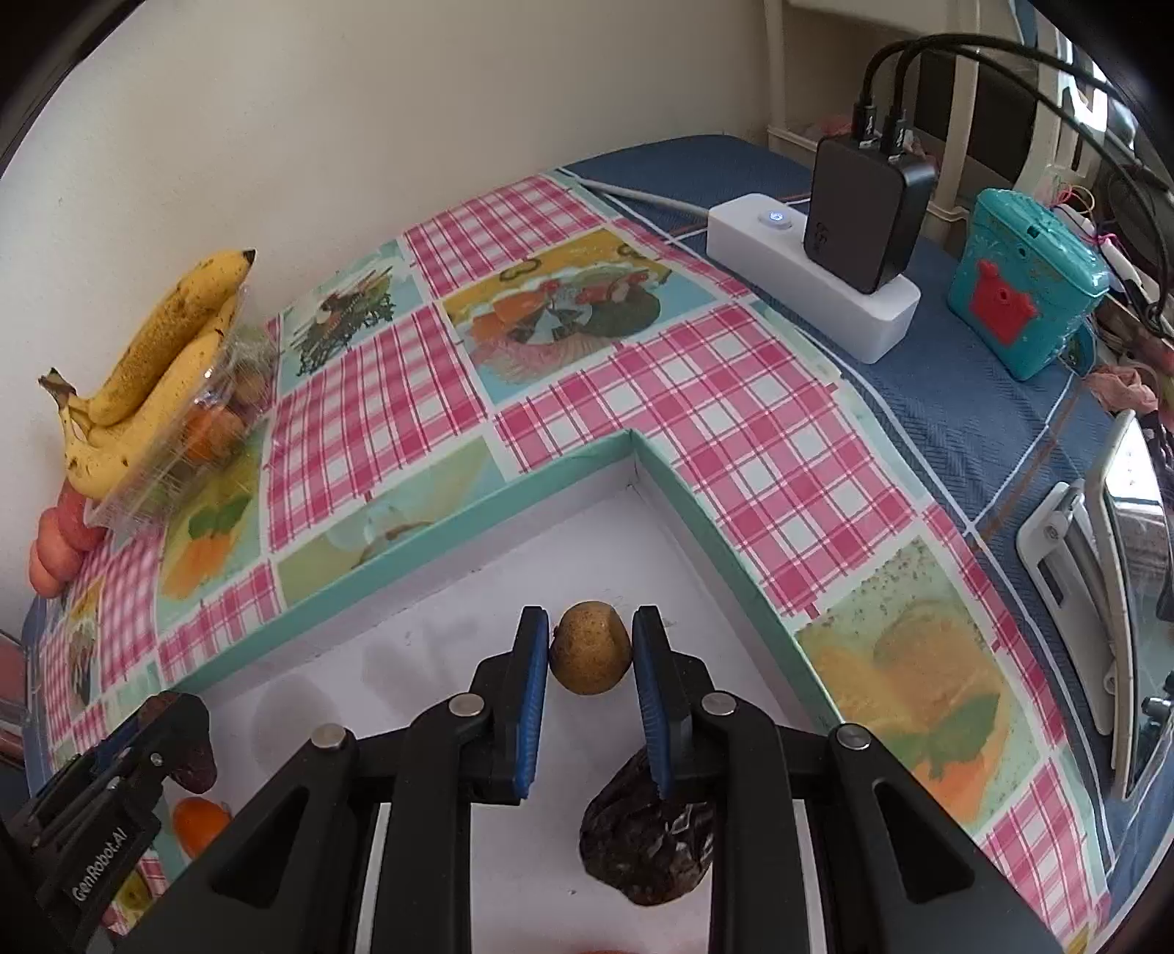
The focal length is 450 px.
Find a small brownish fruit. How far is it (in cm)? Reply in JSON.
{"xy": [591, 648], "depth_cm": 11.2}
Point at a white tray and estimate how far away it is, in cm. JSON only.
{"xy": [470, 610], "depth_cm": 15.0}
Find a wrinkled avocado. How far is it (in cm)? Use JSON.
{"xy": [650, 845], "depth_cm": 8.2}
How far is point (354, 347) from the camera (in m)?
0.242
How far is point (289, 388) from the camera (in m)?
0.242
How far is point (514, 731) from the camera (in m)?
0.072
